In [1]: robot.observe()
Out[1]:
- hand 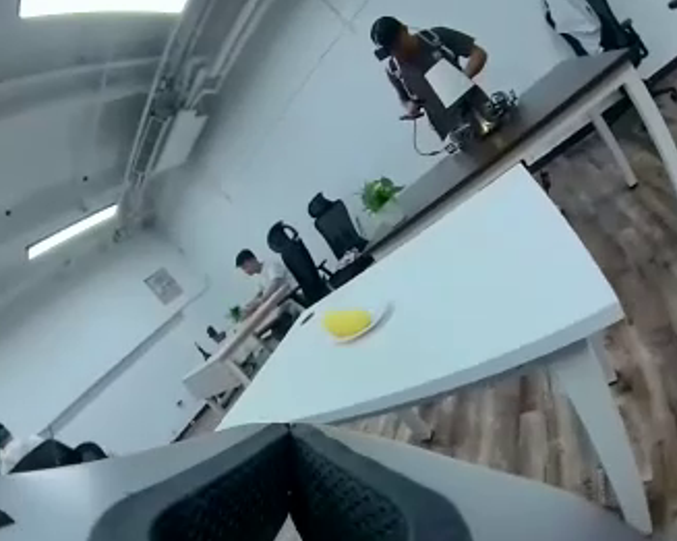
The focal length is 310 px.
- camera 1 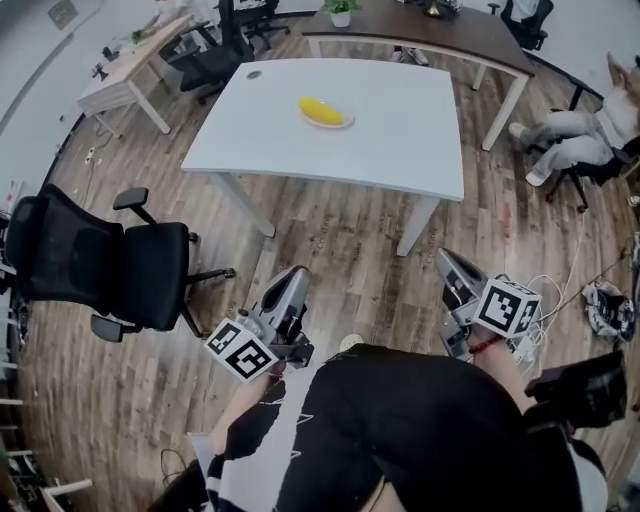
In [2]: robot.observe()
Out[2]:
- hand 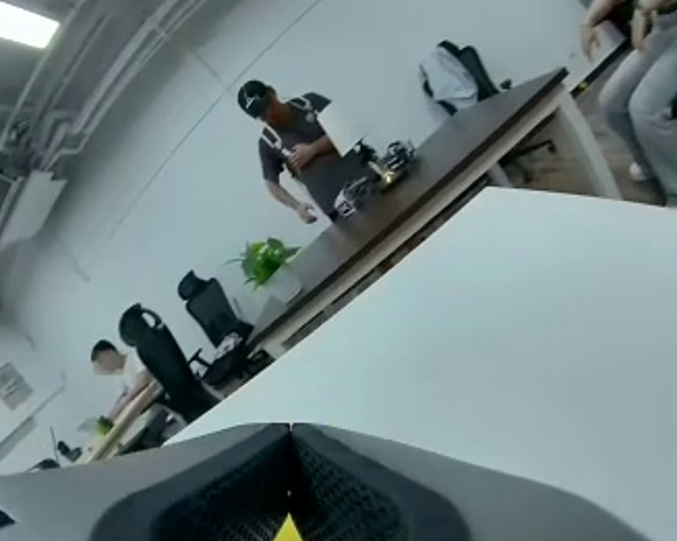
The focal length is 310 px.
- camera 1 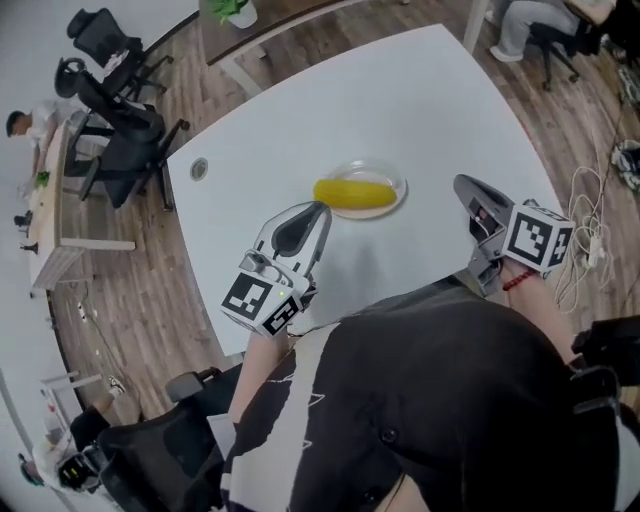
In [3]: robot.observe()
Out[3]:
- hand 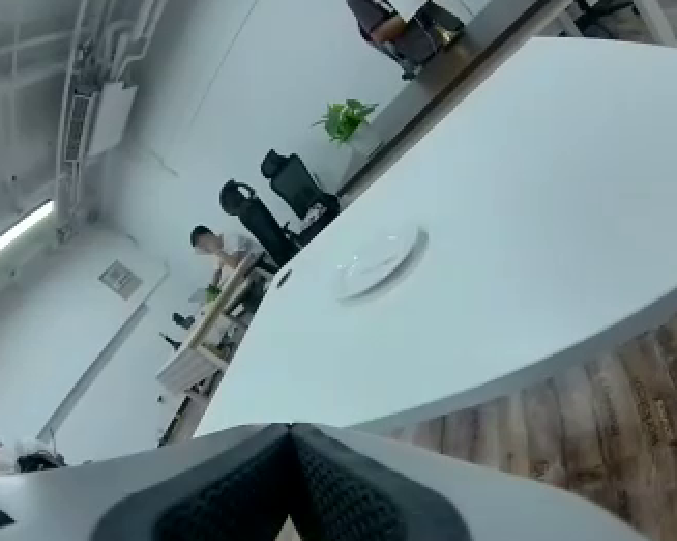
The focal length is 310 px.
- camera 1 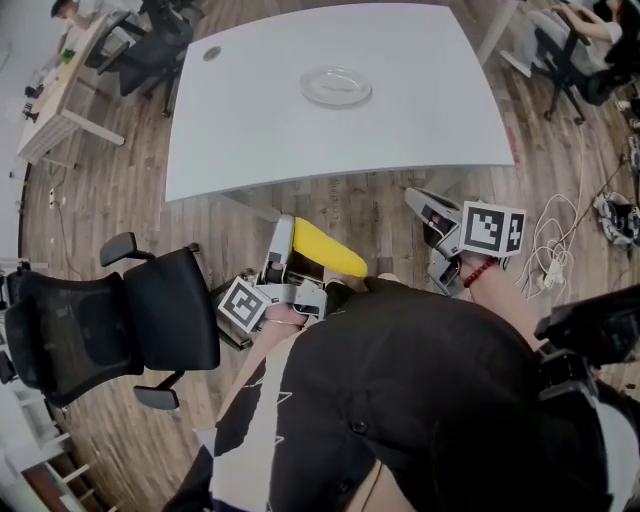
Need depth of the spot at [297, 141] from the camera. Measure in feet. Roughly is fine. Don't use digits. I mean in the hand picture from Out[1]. eleven feet
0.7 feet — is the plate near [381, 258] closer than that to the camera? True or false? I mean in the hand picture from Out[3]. false
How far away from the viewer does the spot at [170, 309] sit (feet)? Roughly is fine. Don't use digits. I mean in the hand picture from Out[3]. fifteen feet
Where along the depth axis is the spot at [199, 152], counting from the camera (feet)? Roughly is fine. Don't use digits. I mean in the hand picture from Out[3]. eleven feet
